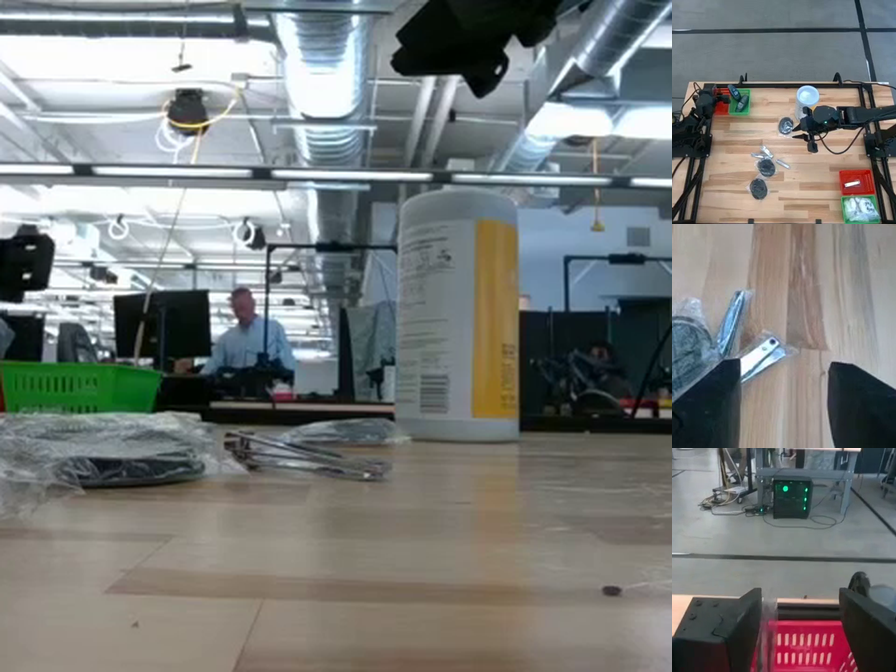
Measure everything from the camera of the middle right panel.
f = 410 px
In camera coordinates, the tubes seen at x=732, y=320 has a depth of 39 centimeters.
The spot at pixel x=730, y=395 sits 8 centimeters from the camera.
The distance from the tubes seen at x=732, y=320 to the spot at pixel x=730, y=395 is 31 centimeters.
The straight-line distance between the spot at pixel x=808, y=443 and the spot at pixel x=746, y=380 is 7 centimeters.
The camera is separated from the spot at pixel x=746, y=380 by 37 centimeters.
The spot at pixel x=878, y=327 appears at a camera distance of 42 centimeters.
